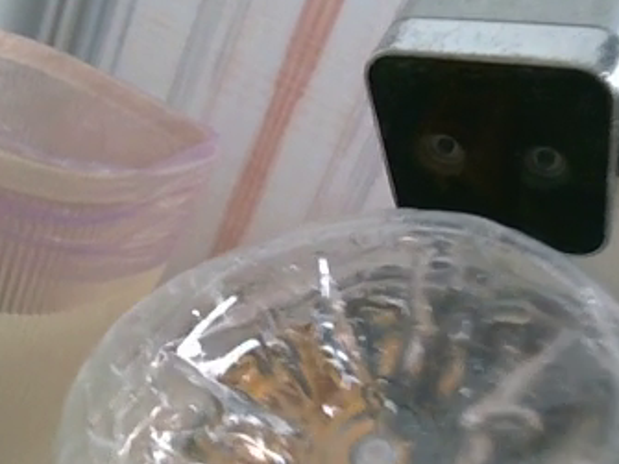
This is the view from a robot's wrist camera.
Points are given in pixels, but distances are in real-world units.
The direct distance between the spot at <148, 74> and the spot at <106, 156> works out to 197 millimetres.
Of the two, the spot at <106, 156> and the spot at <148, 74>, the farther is the spot at <148, 74>.
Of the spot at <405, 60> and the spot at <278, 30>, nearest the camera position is the spot at <405, 60>.
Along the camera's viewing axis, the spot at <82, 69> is 653 millimetres out.
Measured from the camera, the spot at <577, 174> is 123 millimetres away.
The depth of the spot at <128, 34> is 819 millimetres.
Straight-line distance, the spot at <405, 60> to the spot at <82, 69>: 581 millimetres.
